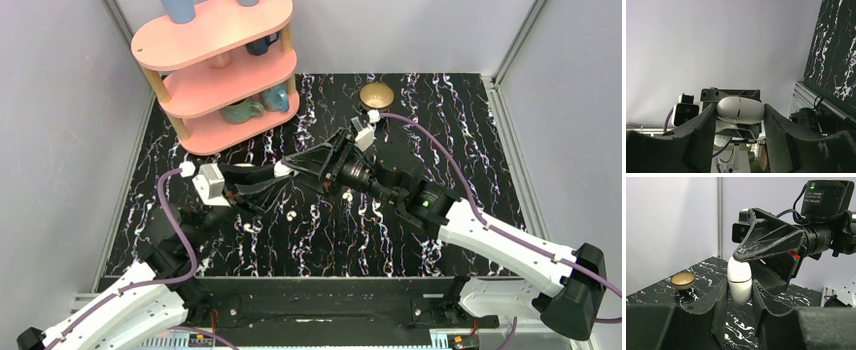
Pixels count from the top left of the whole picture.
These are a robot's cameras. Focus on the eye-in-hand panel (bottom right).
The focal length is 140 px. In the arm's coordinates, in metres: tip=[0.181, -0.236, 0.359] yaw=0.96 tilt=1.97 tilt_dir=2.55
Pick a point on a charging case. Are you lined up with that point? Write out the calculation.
Charging case: pixel (739, 281)
Where the gripper would land if it went straight down: (739, 283)
Gap right in the image ≈ -0.001 m
Gap up in the image ≈ -0.021 m
Image right, in the arm's axes = (cos(yaw), sin(yaw)) = (cos(0.96), sin(0.96)) = (0.574, 0.819)
Image up, in the arm's axes = (-sin(yaw), cos(yaw)) = (-0.819, 0.574)
Move = gap right × image right + gap up × image up = -0.001 × (0.574, 0.819) + (-0.021) × (-0.819, 0.574) = (0.017, -0.013) m
Goal = tip + move = (0.181, -0.236) + (0.017, -0.013) = (0.198, -0.249) m
Length of the move = √(0.017² + (-0.013)²) = 0.021 m
Lined up (within 0.02 m)? 0.021 ≥ 0.02, so no
